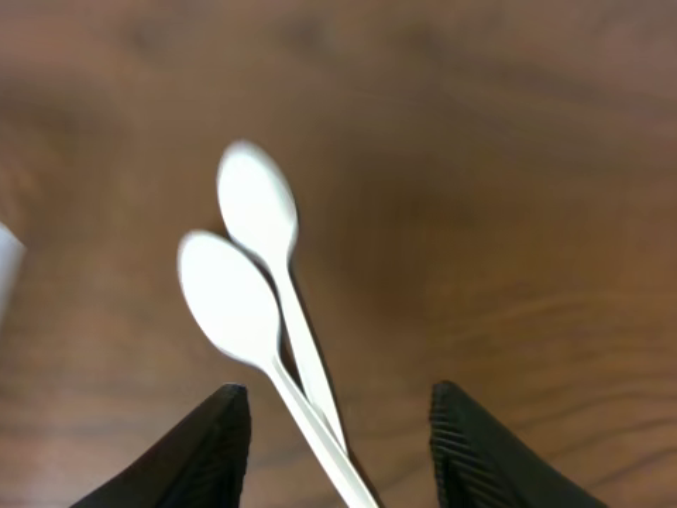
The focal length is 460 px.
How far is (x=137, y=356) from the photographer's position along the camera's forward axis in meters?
0.217

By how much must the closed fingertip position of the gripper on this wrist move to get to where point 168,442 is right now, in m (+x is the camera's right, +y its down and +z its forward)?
(-0.024, -0.006, -0.026)

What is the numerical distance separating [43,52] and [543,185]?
29.1 cm

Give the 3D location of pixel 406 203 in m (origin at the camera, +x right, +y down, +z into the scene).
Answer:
(0.037, -0.027, 0.251)

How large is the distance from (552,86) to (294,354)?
22.3 centimetres

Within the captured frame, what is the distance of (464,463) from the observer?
77 mm

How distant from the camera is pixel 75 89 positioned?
0.245 m

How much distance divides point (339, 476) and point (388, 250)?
0.113m

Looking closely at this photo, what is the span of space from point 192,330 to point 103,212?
0.253ft

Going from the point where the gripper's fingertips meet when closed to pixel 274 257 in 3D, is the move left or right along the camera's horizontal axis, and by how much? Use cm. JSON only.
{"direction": "left", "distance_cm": 3.1}

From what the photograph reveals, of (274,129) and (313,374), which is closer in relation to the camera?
(313,374)

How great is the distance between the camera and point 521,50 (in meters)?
0.285

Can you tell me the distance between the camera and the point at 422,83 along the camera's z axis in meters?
0.270

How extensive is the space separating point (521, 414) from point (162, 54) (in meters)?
0.274

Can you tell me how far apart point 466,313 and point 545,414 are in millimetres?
63

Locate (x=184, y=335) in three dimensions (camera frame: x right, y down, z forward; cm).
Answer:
(-7.5, 3.9, 22.1)

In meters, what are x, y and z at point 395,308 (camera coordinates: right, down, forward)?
(0.029, 0.028, 0.236)

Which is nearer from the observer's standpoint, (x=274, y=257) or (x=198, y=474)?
(x=198, y=474)

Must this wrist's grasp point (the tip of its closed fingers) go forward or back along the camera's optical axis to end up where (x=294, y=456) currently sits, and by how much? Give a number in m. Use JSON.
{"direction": "forward", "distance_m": 0.119}

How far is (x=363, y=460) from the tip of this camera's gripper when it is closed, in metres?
0.139

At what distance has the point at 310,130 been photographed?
0.255 metres

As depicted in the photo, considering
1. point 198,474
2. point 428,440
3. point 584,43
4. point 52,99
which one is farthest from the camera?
point 584,43

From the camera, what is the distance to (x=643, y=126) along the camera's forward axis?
28.1 cm

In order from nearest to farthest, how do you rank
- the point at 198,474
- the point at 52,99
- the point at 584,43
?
the point at 198,474 < the point at 52,99 < the point at 584,43

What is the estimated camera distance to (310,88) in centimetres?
26.2

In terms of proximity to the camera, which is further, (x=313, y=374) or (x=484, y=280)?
(x=484, y=280)

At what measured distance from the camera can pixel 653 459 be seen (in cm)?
23.3
